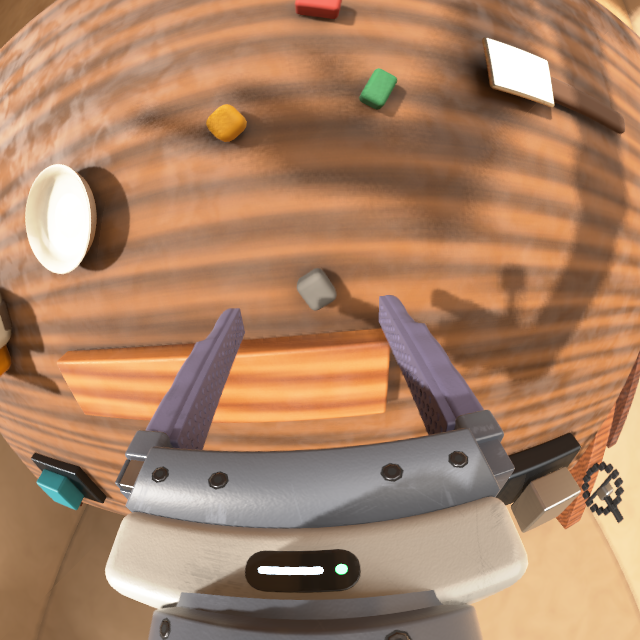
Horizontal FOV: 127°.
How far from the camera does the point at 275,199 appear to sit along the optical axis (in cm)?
22.0

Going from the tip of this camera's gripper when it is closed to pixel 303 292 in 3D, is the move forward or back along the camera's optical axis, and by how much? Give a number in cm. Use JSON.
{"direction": "forward", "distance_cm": 6.7}

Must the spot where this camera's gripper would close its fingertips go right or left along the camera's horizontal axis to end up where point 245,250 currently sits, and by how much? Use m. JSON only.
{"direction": "left", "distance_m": 0.059}

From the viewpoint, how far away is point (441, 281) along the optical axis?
0.841ft

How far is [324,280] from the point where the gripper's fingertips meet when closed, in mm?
71

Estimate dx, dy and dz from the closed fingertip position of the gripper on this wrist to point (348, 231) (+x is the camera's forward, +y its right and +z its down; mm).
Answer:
(66, 30, -72)

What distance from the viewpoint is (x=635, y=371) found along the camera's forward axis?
32.61 inches

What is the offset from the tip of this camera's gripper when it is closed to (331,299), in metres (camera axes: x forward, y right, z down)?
(0.070, 0.015, -0.014)

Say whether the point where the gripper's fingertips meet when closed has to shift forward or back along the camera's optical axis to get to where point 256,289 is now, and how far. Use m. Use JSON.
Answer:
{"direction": "forward", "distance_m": 0.087}

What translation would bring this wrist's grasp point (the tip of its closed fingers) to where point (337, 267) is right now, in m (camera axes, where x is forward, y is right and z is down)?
(0.080, 0.021, -0.043)

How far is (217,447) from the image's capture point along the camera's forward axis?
1.155 feet

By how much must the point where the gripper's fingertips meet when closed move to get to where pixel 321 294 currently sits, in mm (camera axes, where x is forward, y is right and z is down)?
(68, 7, -18)

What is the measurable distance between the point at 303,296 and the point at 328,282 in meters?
0.024

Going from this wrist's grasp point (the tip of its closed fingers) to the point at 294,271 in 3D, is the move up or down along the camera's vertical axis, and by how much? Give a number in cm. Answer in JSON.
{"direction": "up", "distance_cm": 3.9}

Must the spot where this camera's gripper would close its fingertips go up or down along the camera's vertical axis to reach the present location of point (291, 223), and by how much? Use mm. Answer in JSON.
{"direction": "up", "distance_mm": 77}

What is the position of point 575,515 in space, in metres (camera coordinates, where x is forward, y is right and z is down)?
(0.829, 1.352, 1.035)

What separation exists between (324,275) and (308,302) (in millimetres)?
26

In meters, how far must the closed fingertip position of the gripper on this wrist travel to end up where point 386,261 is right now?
0.113

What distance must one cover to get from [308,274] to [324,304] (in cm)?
2.8

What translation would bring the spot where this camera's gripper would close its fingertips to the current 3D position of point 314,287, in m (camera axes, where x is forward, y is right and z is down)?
(0.065, 0.001, -0.023)
